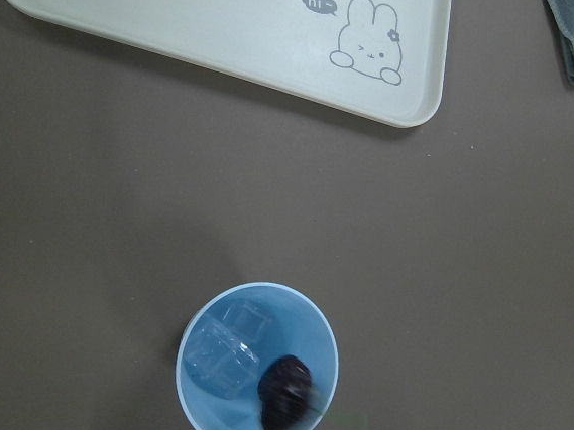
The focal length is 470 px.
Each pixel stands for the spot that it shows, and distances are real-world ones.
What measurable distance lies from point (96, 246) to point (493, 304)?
0.943ft

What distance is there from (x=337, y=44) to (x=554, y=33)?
0.723 ft

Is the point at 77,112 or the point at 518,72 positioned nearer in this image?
the point at 77,112

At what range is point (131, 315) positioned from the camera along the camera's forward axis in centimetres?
27.5

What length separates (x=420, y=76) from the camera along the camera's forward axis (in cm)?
36.4

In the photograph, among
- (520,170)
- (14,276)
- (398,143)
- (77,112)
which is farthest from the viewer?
(520,170)

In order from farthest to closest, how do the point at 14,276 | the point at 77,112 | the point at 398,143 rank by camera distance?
1. the point at 398,143
2. the point at 77,112
3. the point at 14,276

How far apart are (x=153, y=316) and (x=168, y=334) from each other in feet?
0.046

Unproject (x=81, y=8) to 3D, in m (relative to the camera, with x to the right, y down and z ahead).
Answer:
(-0.126, -0.126, 0.291)

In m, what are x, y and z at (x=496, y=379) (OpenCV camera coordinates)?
(0.159, 0.124, 0.349)

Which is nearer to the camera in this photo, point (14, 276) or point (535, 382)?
point (14, 276)

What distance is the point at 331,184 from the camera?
0.328m

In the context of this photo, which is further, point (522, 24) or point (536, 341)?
point (522, 24)

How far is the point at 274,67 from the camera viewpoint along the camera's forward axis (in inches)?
12.83

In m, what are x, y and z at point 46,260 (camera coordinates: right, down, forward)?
(-0.135, 0.026, 0.265)

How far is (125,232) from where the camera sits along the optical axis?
0.921ft

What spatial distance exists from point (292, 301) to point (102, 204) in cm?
12.8

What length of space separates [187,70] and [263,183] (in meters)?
0.088

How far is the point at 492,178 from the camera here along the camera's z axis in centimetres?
37.5

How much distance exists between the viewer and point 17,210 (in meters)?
0.264

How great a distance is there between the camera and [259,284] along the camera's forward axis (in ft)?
0.737

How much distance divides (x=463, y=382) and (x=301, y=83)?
0.809 ft

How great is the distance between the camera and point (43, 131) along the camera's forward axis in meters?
0.275
